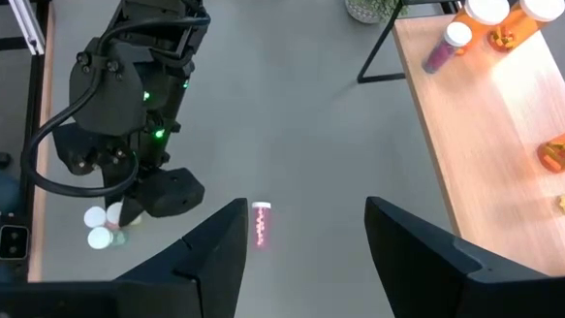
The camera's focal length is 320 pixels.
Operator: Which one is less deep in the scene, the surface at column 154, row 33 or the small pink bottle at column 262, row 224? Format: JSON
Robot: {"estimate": "surface at column 154, row 33"}
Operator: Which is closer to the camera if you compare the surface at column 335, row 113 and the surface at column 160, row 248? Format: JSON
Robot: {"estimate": "surface at column 160, row 248"}
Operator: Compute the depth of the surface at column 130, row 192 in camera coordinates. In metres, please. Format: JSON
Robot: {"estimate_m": 0.340}
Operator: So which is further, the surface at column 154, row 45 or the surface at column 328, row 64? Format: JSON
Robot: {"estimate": "surface at column 328, row 64"}
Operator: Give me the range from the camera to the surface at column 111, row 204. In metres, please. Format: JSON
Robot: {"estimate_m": 0.396}
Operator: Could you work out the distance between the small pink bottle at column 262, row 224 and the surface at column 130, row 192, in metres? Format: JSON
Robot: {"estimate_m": 0.187}
